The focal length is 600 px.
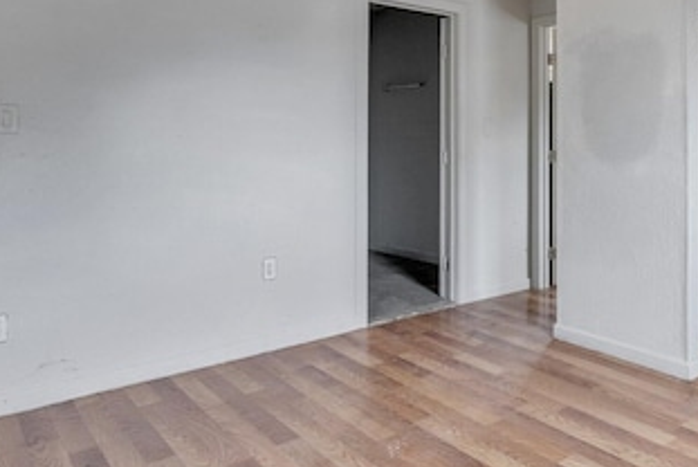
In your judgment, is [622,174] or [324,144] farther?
[324,144]

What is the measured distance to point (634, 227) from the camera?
9.52 feet

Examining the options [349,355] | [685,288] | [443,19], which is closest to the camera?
[685,288]

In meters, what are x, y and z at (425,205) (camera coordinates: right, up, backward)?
(0.77, 0.29, -5.76)

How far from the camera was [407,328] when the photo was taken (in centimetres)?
374

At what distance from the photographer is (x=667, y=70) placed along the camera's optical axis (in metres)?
2.62

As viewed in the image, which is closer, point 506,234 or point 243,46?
point 243,46

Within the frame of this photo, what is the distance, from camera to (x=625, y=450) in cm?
221

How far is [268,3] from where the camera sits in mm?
3215

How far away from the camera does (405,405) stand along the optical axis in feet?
8.90

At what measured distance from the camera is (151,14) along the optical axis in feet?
9.62

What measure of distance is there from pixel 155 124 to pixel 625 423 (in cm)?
249

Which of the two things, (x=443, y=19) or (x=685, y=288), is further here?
(x=443, y=19)

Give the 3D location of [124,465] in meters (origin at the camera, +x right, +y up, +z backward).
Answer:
(-0.76, -0.79, -2.41)

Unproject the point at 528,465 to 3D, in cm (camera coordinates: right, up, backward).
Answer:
(65, -80, -217)

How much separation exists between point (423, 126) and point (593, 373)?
11.0 ft

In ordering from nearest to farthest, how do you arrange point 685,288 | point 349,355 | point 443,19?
point 685,288
point 349,355
point 443,19

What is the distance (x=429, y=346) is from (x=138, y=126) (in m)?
1.88

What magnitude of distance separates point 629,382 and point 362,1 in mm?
2552

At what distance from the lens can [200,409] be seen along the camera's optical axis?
9.25ft

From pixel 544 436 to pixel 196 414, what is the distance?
144cm

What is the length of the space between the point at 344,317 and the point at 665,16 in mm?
2439

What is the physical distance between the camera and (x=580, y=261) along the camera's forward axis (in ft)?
10.6
